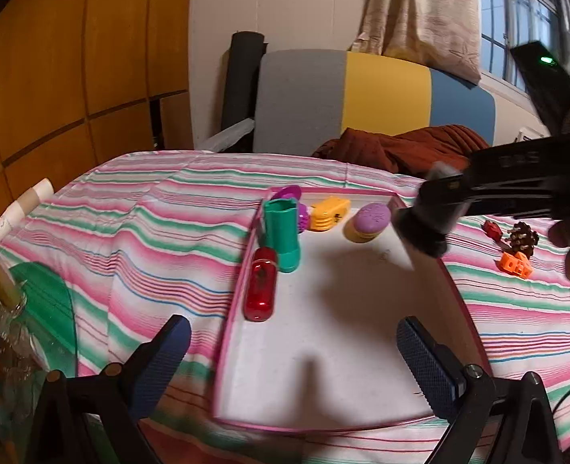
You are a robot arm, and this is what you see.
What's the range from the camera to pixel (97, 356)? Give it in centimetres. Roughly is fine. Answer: 15
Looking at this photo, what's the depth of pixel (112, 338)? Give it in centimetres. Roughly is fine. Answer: 16
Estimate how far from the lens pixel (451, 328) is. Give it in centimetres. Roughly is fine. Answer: 17
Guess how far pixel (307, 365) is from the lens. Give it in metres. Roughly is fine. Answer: 0.16
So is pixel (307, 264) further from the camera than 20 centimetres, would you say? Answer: Yes.
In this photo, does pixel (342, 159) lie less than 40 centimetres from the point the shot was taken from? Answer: No.
